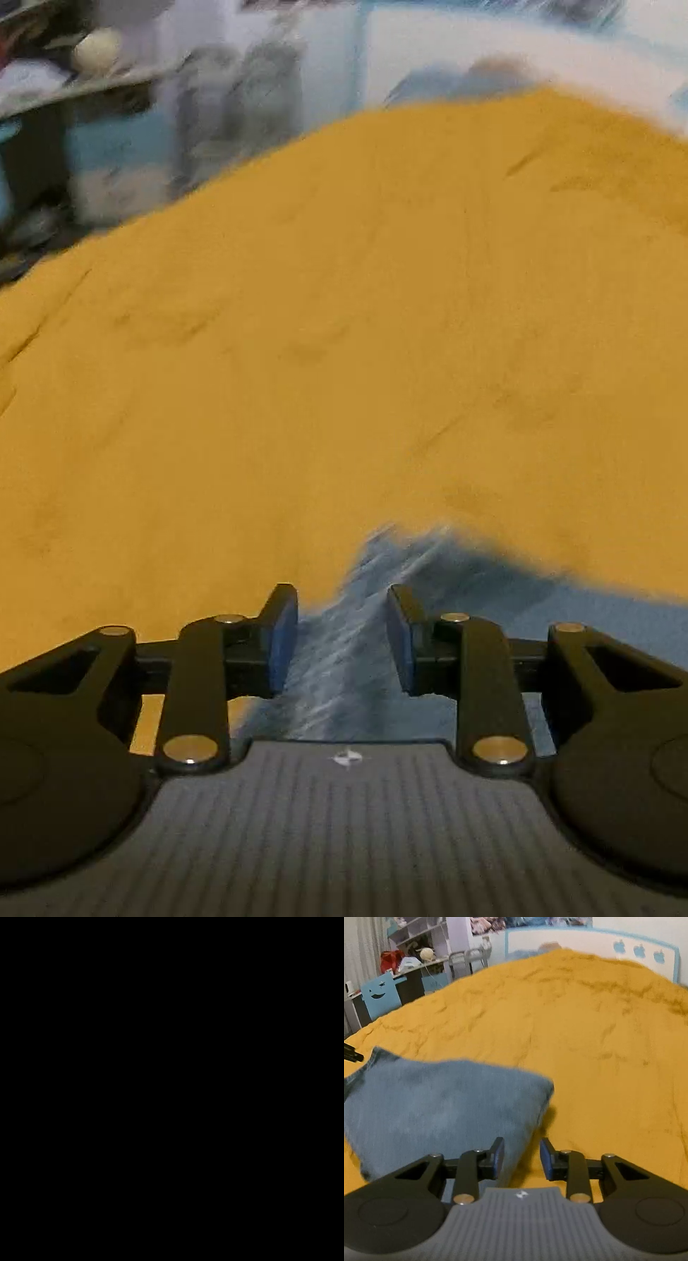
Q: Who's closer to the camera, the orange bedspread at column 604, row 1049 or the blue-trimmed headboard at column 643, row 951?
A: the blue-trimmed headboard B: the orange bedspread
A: B
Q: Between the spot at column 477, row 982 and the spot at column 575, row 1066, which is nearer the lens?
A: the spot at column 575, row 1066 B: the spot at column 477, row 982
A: A
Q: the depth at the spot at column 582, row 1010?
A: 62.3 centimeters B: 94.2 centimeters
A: A
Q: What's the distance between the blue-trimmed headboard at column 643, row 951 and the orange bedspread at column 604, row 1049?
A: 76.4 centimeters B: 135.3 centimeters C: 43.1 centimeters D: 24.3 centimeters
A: B
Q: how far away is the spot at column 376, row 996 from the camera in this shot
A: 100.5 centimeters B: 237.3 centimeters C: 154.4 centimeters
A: C
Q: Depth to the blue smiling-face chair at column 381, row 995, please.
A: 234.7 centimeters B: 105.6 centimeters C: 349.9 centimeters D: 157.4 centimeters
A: D
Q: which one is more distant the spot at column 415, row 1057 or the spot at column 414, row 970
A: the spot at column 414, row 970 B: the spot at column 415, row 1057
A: A
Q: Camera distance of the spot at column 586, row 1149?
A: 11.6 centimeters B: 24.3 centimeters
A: B
